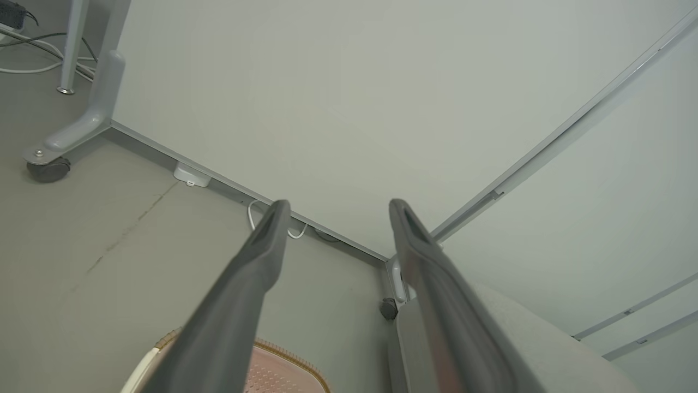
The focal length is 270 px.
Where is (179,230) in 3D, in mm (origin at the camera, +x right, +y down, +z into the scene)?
(-406, 101, 629)

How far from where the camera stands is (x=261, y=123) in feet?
2.145

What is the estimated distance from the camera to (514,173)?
78.1 cm

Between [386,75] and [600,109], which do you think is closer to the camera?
[386,75]

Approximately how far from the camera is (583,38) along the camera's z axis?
22.73 inches

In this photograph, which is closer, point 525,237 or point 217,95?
point 217,95

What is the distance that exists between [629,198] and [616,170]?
147mm

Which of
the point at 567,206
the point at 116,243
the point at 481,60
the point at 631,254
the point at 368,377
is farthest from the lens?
the point at 631,254

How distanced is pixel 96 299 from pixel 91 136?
0.372 metres

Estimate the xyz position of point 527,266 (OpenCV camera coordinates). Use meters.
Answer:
(0.685, 0.300, 1.003)

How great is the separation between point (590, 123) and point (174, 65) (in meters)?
1.045

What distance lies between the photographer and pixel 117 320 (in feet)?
1.439

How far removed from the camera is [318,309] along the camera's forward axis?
720 mm

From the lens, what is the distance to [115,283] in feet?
1.553

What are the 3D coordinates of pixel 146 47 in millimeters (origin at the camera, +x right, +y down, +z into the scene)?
(-431, -301, 547)

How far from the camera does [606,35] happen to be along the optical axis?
0.573 meters

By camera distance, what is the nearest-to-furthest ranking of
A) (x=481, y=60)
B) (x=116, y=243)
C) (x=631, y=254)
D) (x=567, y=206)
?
(x=116, y=243), (x=481, y=60), (x=567, y=206), (x=631, y=254)

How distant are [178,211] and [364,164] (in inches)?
19.54

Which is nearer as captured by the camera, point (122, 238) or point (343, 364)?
point (122, 238)

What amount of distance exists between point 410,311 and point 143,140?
2.673ft

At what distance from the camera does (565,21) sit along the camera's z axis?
557mm

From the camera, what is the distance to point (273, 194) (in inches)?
30.47

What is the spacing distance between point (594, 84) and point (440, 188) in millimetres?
455
